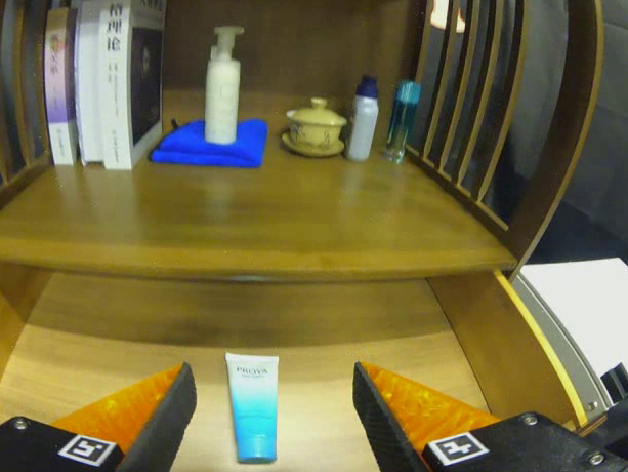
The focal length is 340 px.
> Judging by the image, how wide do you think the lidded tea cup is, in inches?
2.8
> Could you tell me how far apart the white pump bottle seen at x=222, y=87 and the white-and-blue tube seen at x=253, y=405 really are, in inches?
15.7
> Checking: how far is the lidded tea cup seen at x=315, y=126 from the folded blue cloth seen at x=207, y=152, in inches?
5.6
